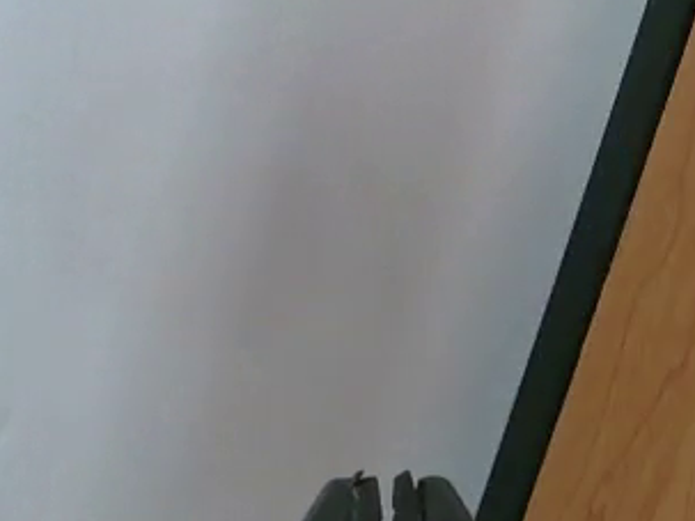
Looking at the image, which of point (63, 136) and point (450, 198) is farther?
point (450, 198)

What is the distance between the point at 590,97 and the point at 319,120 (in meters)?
0.119

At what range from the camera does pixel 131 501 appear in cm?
28.7

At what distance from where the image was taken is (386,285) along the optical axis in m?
0.315

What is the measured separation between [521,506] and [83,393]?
176 millimetres

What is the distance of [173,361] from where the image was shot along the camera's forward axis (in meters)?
0.279

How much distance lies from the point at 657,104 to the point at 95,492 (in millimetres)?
235

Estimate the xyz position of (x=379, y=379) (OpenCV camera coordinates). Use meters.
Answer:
(0.012, 0.043, 0.327)

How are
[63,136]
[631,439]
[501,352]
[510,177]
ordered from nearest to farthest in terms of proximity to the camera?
[63,136] < [631,439] < [510,177] < [501,352]

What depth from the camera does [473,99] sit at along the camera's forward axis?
12.22 inches

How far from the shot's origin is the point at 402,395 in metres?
0.335

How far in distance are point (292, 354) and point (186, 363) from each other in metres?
0.038

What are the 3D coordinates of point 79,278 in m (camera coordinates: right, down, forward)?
(-0.075, 0.005, 0.256)

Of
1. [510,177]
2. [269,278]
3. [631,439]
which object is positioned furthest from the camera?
[510,177]

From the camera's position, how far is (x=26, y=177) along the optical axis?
24.2cm

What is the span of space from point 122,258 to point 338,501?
18.6 centimetres

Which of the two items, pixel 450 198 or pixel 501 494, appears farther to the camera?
pixel 501 494

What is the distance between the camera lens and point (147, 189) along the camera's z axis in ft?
0.842

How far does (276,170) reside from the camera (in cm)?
27.7

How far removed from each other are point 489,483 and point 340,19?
200 mm

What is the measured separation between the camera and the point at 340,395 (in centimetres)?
32.0

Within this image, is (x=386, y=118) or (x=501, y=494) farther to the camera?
(x=501, y=494)

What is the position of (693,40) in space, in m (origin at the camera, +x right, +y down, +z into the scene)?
(0.122, -0.078, 0.308)
